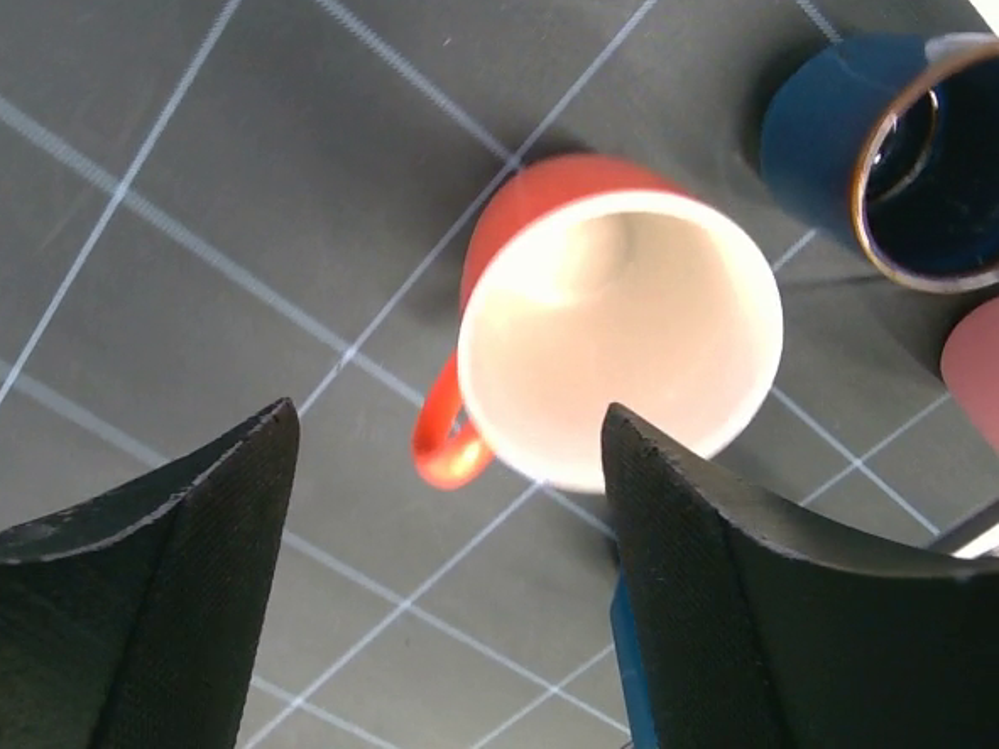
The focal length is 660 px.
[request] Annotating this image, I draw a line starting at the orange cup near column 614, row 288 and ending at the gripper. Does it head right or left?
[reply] left
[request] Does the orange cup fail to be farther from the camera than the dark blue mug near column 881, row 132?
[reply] no
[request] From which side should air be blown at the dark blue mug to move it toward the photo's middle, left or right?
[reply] right
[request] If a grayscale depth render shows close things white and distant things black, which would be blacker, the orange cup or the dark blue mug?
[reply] the orange cup
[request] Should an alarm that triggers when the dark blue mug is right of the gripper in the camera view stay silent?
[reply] no
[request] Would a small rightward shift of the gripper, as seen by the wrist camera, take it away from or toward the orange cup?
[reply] toward
